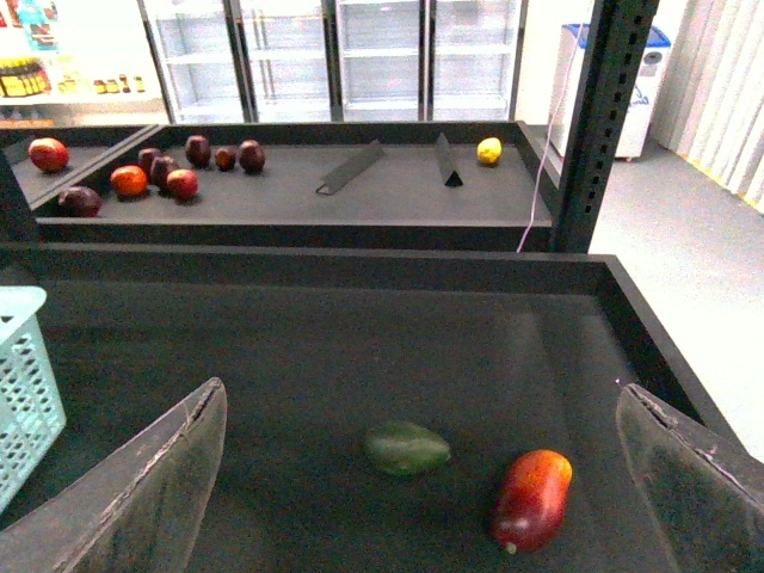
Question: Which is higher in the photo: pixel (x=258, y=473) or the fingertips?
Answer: the fingertips

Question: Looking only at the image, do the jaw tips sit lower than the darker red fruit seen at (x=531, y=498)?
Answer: no

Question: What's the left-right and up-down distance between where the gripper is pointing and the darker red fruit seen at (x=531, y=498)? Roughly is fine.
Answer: 14 centimetres right and 33 centimetres down

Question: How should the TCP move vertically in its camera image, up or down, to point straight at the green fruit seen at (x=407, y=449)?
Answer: down

